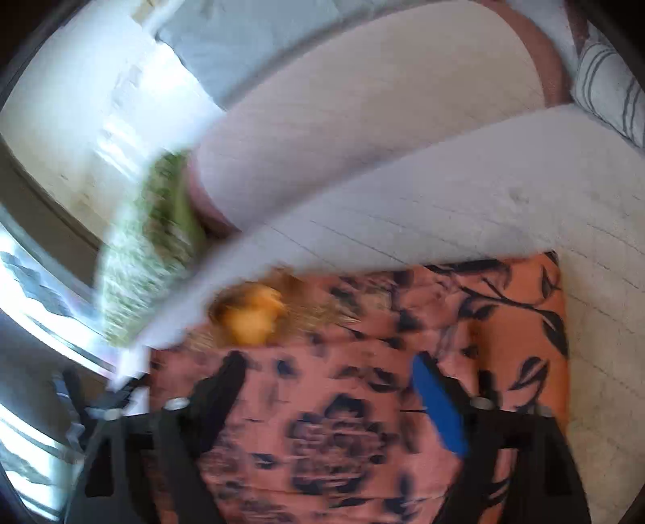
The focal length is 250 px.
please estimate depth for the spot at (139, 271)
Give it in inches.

Looks like 16.2 in.

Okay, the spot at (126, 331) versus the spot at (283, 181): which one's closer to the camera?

The closer one is the spot at (283, 181).

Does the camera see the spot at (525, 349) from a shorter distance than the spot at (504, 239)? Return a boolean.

True

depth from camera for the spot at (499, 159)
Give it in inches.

That's 7.8 in.

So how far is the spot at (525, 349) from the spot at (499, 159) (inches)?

8.3 in

